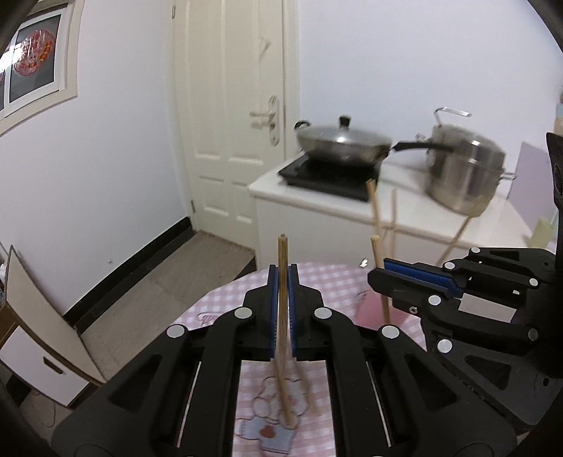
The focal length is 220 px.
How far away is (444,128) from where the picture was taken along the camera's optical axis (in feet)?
1.553

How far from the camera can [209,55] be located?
36.47 inches

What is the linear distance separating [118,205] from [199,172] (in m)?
0.620

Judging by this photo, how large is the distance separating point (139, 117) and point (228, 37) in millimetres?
751

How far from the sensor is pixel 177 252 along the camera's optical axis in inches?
58.73

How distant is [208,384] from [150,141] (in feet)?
5.124

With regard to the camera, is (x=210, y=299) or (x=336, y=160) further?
(x=336, y=160)

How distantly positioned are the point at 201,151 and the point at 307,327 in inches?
56.17

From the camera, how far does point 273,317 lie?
0.079 metres

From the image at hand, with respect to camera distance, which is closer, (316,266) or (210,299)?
(210,299)

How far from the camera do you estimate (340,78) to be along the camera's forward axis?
0.750 meters

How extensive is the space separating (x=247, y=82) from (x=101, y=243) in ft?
4.309

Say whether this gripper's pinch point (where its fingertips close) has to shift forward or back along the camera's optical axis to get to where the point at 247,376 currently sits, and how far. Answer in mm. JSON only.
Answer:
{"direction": "forward", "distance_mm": 119}

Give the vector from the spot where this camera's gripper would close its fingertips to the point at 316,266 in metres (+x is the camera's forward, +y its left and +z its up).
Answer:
(0.317, -0.070, -0.070)

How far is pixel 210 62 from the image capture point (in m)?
0.951

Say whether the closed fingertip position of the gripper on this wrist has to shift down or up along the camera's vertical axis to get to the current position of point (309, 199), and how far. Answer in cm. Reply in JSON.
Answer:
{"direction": "up", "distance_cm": 8.1}

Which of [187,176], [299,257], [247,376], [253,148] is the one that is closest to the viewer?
[247,376]

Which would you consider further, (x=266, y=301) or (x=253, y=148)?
(x=253, y=148)

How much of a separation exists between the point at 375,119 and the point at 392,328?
0.901m

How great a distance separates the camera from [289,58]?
78.3cm

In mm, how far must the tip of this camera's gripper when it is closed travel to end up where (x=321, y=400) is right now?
239

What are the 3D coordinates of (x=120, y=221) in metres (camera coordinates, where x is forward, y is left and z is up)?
(1.150, 1.083, -0.035)

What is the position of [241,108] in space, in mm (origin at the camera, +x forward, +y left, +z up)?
(1028, 220, 570)

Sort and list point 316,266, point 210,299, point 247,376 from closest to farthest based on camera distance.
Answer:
point 247,376, point 210,299, point 316,266

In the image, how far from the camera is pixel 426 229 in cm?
43.7

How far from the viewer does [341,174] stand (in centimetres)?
60.5

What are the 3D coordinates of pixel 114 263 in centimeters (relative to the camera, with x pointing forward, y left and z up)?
(114.5, 116.9, -32.6)
